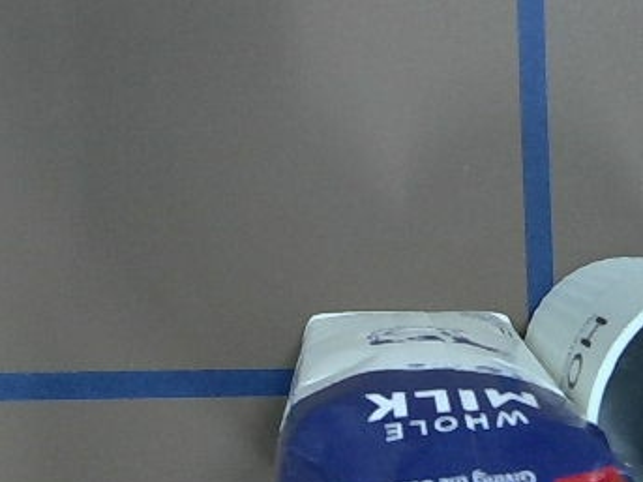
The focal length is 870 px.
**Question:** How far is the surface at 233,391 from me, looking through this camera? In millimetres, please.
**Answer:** approximately 325 mm

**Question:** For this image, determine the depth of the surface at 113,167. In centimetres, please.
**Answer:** approximately 32.2 cm

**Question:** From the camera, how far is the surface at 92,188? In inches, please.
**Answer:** approximately 12.7 in

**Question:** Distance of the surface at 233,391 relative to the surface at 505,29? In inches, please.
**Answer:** approximately 6.5 in

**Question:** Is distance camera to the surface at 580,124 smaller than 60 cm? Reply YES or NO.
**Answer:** YES

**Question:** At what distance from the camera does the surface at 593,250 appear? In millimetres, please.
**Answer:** approximately 318 mm

